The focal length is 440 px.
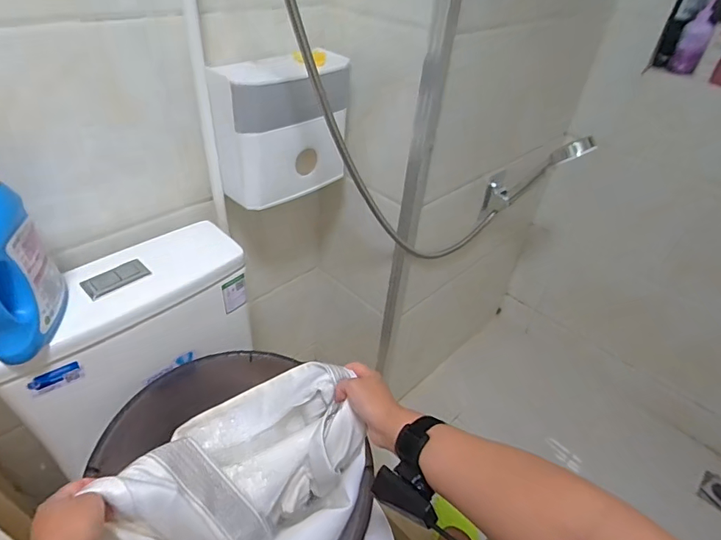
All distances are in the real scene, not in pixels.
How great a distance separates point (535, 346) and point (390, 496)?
4.400 ft

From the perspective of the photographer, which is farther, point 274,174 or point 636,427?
point 636,427

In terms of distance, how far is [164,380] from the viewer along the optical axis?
65.7 cm

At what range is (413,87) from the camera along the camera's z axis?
0.731 meters

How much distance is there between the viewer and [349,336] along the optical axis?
1.183 metres

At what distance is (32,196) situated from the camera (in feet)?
1.976

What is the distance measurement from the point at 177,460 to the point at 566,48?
54.49 inches

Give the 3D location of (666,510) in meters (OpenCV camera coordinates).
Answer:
(0.860, 0.678, 1.224)

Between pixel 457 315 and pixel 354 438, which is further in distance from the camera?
pixel 457 315

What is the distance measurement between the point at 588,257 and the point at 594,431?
72.3cm

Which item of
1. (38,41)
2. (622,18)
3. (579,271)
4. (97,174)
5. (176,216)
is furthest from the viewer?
(579,271)

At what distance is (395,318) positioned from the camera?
40.95 inches

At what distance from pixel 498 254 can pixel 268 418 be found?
3.864 ft

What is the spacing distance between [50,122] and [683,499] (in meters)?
1.677

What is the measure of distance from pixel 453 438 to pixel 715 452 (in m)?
1.338

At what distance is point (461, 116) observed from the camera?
39.17 inches

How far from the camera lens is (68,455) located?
0.645m

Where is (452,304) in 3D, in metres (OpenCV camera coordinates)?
(0.376, 0.141, 1.776)

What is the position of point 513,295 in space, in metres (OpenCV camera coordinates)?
(0.561, 0.095, 1.597)

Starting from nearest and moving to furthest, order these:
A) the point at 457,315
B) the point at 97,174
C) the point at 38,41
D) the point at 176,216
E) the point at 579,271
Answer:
1. the point at 38,41
2. the point at 97,174
3. the point at 176,216
4. the point at 579,271
5. the point at 457,315

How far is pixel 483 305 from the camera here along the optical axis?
67.16 inches

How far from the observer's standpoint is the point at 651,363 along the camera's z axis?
4.319ft

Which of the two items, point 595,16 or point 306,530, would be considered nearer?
point 306,530
